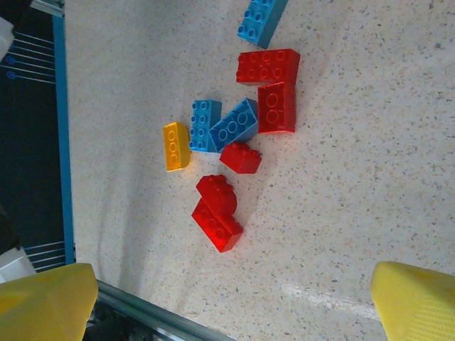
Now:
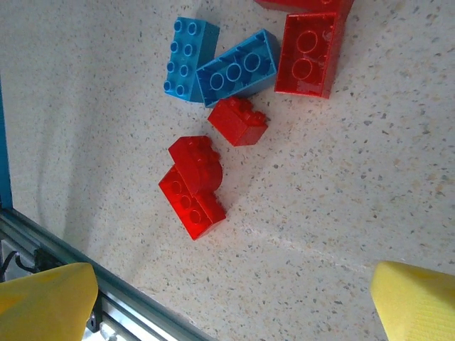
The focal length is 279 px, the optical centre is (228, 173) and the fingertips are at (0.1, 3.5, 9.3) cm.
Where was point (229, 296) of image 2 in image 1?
[255, 300]
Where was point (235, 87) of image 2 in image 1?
[235, 136]
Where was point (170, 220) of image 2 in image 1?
[203, 246]
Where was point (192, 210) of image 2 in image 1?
[217, 229]
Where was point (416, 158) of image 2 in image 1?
[356, 158]
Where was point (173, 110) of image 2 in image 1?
[197, 162]
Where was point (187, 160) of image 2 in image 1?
[209, 192]
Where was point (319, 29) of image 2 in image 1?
[277, 92]
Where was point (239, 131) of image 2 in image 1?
[240, 162]
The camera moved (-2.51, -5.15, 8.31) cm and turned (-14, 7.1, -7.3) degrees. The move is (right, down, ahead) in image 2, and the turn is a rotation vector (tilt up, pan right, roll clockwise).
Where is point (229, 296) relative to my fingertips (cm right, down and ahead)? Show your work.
Match in image 1: (255, 300)
Lens distortion: small
Without the rotation = (255, 300) rotated by (14, -7.1, 7.3) degrees = (209, 225)
Parallax in y = 225 - 296 = -71 px
Pixels from centre = 225 - 173 = 52 px
Depth = (focal length * move down - pixels from centre * move ahead) / parallax = (279 * (-5.15) - 52 * 8.31) / (-71) = (-1436.85 - 432.12) / (-71) = -1868.97 / (-71) = 26.3 cm
Right of the camera = (x - centre x) * depth / focal length = (229 - 228) * 26.3 / 279 = 0.1 cm
Down from the camera = (y - centre y) * depth / focal length = (296 - 173) * 26.3 / 279 = 11.6 cm
Offset = (right, down, depth) - fingertips = (0.1, 11.6, 26.3) - (0.1, 3.5, 9.3) = (0.0, 8.1, 17.0) cm
Between the fingers? no
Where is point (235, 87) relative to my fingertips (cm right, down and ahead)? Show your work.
Match in image 1: (235, 136)
Lens distortion: small
Without the rotation = (235, 136) rotated by (14, -7.1, 7.3) degrees = (209, 62)
Parallax in x = 209 - 235 = -26 px
Pixels from centre = 209 - 228 = -19 px
Depth = (focal length * move right - pixels from centre * move ahead) / parallax = (279 * (-2.51) - (-19) * 8.31) / (-26) = (-700.29 - (-157.89)) / (-26) = -542.4 / (-26) = 20.9 cm
Right of the camera = (x - centre x) * depth / focal length = (235 - 228) * 20.9 / 279 = 0.5 cm
Down from the camera = (y - centre y) * depth / focal length = (87 - 173) * 20.9 / 279 = -6.4 cm
Offset = (right, down, depth) - fingertips = (0.5, -6.4, 20.9) - (0.1, 3.5, 9.3) = (0.4, -9.9, 11.6) cm
Between the fingers? no
